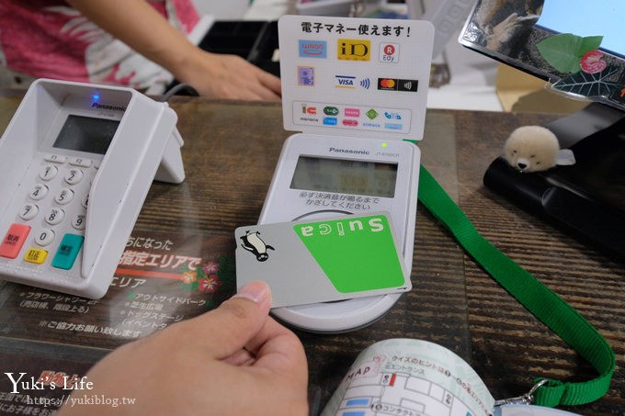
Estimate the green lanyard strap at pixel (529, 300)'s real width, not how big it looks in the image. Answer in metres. around 0.017 m
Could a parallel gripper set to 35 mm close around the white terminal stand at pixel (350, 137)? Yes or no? no
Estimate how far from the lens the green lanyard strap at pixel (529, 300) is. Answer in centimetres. around 37.5 cm
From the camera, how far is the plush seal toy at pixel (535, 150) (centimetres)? around 42.5 cm
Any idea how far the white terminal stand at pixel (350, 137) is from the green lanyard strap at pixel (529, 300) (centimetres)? around 15.8 cm
